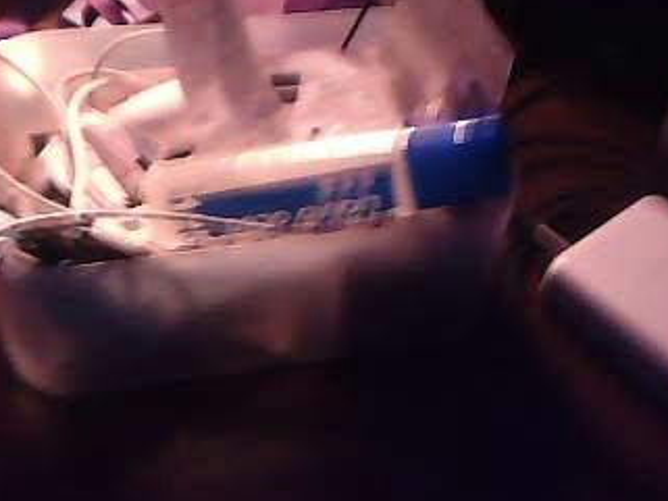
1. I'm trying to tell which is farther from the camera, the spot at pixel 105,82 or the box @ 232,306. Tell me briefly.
The spot at pixel 105,82 is the farther one.
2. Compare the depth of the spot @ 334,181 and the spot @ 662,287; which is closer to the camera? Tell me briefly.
It looks like the spot @ 334,181 is nearer.
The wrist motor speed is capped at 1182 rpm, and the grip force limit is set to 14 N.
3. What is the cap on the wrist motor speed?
The wrist motor speed is capped at 1182 rpm.
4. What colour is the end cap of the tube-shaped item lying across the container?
Bright blue
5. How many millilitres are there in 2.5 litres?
There are 2500 millilitres in 2.5 litres.
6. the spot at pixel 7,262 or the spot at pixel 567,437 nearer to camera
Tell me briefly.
Should be the spot at pixel 7,262.
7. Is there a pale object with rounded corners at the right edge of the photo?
Yes, a pale object with rounded corners is partly in view at the right edge.
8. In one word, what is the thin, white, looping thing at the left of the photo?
Cable
